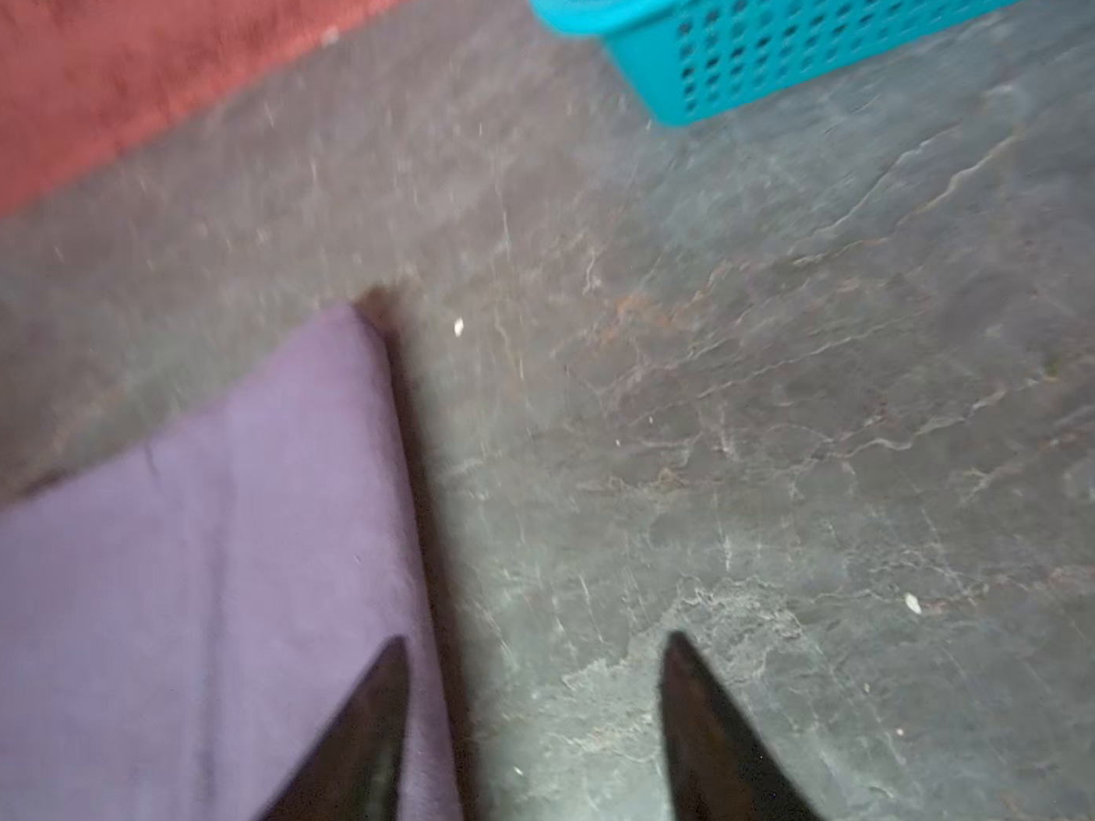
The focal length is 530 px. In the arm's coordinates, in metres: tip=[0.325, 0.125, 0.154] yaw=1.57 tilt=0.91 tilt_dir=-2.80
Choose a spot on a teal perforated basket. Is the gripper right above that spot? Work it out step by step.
Teal perforated basket: at (802, 21)
Going straight down, the gripper lands at: (670, 632)
Error right in the picture ≈ 0.083 m
Error up in the picture ≈ 0.221 m
Picture right, in the arm's axes = (cos(yaw), sin(yaw)) = (cos(1.57), sin(1.57)) = (0.001, 1.000)
Picture up, in the arm's axes = (-sin(yaw), cos(yaw)) = (-1.000, 0.001)
Move = error right × picture right + error up × picture up = 0.083 × (0.001, 1.000) + 0.221 × (-1.000, 0.001) = (-0.221, 0.083) m
New position = tip + move = (0.325, 0.125) + (-0.221, 0.083) = (0.104, 0.208) m
Distance to move = √((-0.221)² + 0.083²) = 0.236 m
Lined up (within 0.02 m)? 0.236 ≥ 0.02, so no
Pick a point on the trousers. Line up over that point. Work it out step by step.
Trousers: at (178, 589)
Going straight down, the gripper lands at: (670, 632)
Error right in the picture ≈ -0.278 m
Error up in the picture ≈ 0.014 m
Picture right, in the arm's axes = (cos(yaw), sin(yaw)) = (cos(1.57), sin(1.57)) = (0.001, 1.000)
Picture up, in the arm's axes = (-sin(yaw), cos(yaw)) = (-1.000, 0.001)
Move = error right × picture right + error up × picture up = -0.278 × (0.001, 1.000) + 0.014 × (-1.000, 0.001) = (-0.014, -0.278) m
New position = tip + move = (0.325, 0.125) + (-0.014, -0.278) = (0.311, -0.153) m
Distance to move = √((-0.014)² + (-0.278)²) = 0.278 m
Lined up before the move (within 0.02 m)? 0.278 ≥ 0.02, so no
